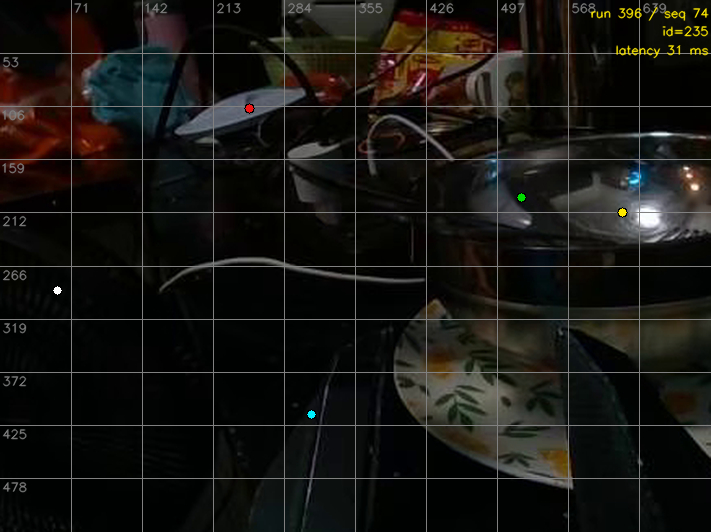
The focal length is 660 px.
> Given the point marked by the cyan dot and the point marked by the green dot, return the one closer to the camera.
The point marked by the cyan dot.
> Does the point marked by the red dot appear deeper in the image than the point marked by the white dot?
Yes.
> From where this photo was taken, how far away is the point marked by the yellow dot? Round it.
29 cm.
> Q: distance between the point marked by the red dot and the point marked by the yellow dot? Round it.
79 cm.
